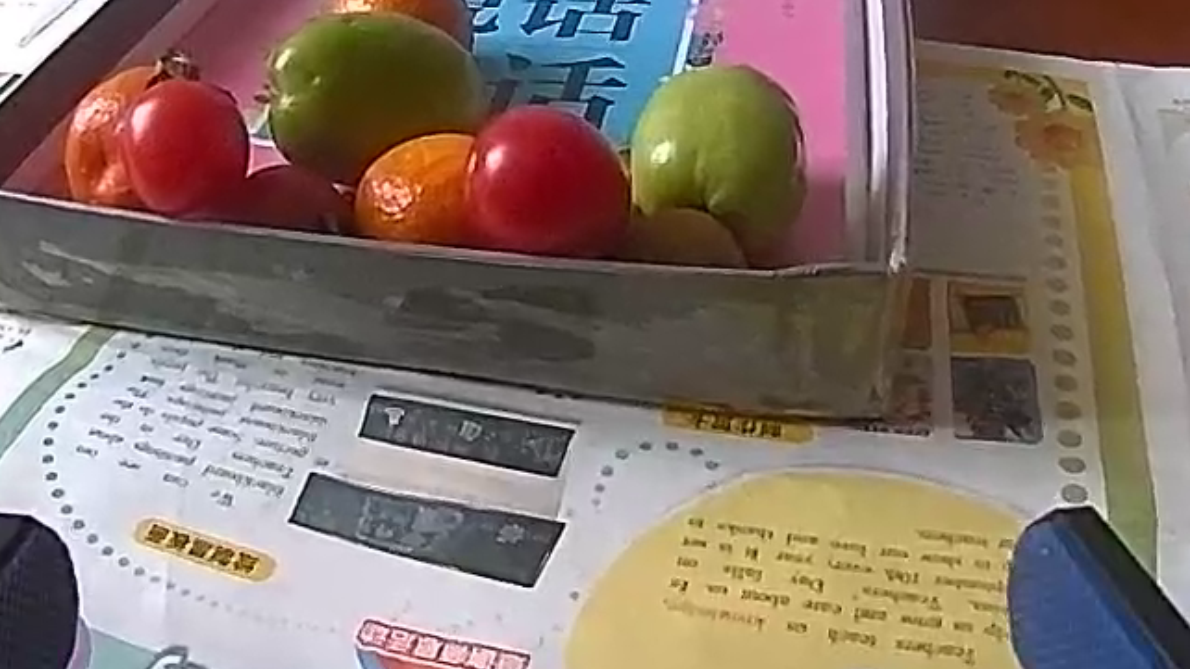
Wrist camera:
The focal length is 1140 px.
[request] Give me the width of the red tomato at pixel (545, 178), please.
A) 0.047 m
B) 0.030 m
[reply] B)
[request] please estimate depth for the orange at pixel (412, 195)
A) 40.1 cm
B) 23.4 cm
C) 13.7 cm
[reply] B)
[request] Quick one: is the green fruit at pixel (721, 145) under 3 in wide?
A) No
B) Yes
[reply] B)
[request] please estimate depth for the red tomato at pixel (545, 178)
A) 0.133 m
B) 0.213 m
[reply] B)
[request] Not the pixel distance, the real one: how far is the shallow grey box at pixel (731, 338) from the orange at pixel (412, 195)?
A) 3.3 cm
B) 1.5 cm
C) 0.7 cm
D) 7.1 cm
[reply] D)
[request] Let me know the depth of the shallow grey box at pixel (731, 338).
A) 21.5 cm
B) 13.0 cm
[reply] A)
